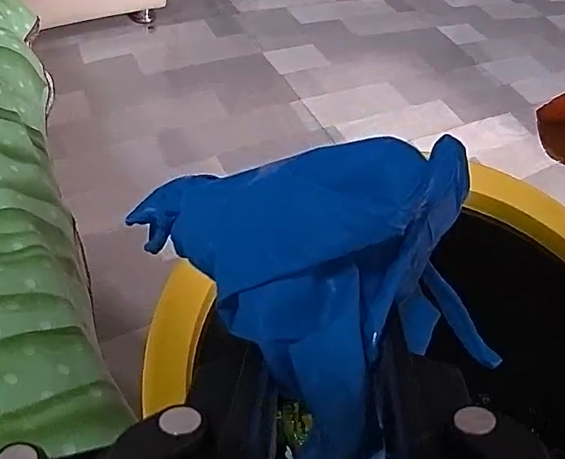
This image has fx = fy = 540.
Operator: Less than 60 centimetres from the camera: is that where pixel (308, 90) is?
Robot: Nope
Operator: How much distance lies between pixel (190, 75) and pixel (316, 395), point to point (centimeters)? A rough figure will do.
Robot: 119 centimetres
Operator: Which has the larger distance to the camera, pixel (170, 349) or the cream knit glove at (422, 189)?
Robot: Not in view
Operator: Find the crumpled blue glove. Give the pixel, then the depth in centimeters.
Robot: (329, 262), 11 centimetres
